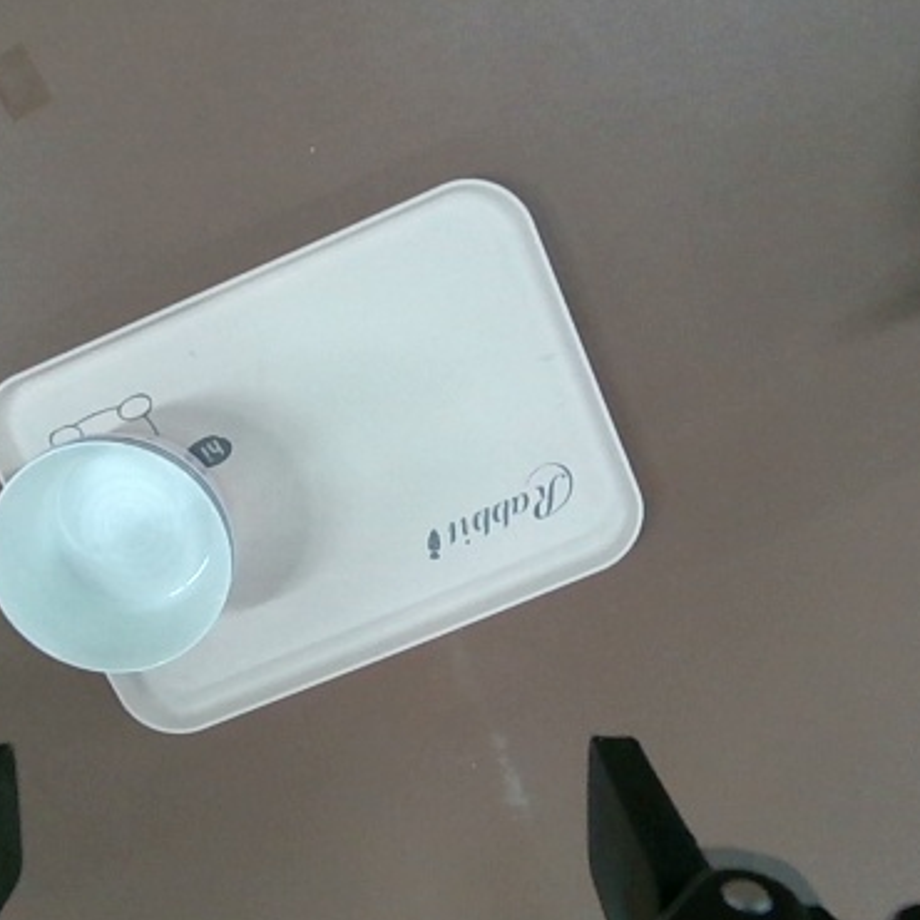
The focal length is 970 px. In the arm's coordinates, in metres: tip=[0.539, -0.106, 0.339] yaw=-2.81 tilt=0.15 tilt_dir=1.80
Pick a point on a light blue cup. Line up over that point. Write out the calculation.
Light blue cup: at (108, 538)
Spot straight below the gripper: (358, 355)
Error right in the image ~ -0.132 m
Error up in the image ~ -0.092 m
Image right, in the arm's axes = (cos(yaw), sin(yaw)) = (cos(-2.81), sin(-2.81)) = (-0.946, -0.326)
Image up, in the arm's axes = (-sin(yaw), cos(yaw)) = (0.326, -0.946)
Move = error right * image right + error up * image up = -0.132 * (-0.946, -0.326) + (-0.092) * (0.326, -0.946) = (0.095, 0.130) m
New position = tip + move = (0.539, -0.106) + (0.095, 0.130) = (0.634, 0.024) m
Distance to move = sqrt(0.095**2 + 0.130**2) = 0.161 m
Already lined up (within 0.02 m)? 0.161 >= 0.02, so no
